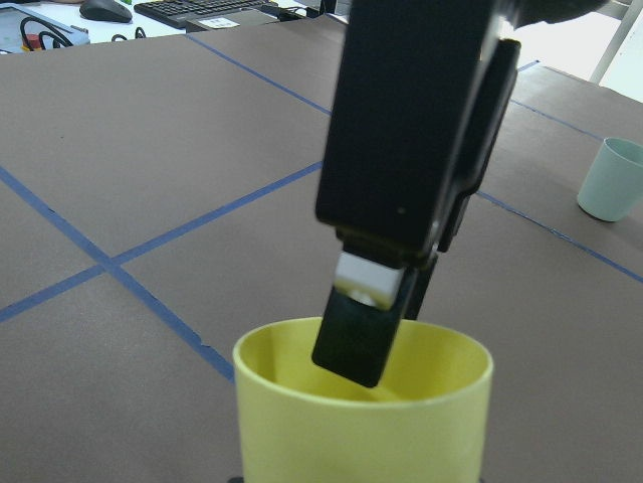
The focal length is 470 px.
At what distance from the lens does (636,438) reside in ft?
1.116

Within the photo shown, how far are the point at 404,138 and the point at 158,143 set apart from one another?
0.457 metres

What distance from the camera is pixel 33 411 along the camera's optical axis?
0.263m

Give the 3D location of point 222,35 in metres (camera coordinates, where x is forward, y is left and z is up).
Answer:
(0.809, 0.172, 0.360)

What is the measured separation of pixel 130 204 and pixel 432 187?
0.372m

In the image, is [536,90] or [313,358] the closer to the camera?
[313,358]

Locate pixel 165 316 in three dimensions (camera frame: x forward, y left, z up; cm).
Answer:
(33.4, 11.2, -5.2)

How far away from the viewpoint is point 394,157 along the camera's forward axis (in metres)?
0.103

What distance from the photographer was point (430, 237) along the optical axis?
0.356ft

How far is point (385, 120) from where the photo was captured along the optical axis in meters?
0.101

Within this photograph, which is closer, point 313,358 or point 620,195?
point 313,358

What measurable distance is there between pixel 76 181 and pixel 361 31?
1.323 feet

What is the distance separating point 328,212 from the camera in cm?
11.6

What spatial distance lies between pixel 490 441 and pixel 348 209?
268 millimetres

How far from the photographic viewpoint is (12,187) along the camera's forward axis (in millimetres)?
403

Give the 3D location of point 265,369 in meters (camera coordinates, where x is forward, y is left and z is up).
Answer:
(0.155, 0.019, -0.042)

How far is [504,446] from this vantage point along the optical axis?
1.024 ft

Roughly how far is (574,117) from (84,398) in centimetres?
92.4

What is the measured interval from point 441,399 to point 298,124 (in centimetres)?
54.1

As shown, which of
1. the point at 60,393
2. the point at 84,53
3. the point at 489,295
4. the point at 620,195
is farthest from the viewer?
the point at 84,53

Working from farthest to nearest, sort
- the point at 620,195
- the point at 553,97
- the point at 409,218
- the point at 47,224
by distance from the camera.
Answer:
1. the point at 553,97
2. the point at 620,195
3. the point at 47,224
4. the point at 409,218

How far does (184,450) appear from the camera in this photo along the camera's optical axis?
0.265 meters
